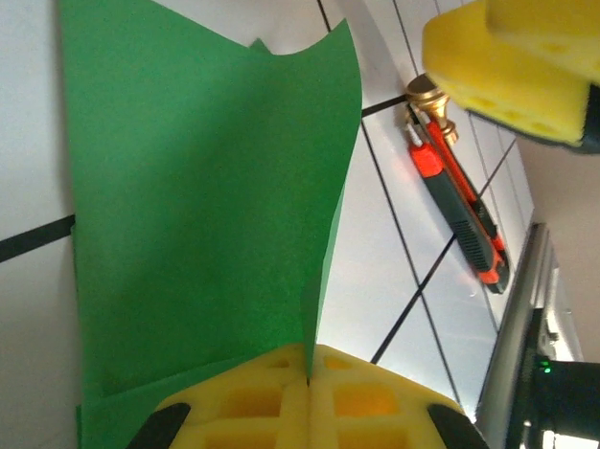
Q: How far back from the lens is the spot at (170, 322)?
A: 10.0 centimetres
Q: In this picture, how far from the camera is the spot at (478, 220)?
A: 25.5 centimetres
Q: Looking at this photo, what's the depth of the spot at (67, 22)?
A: 8.9 centimetres
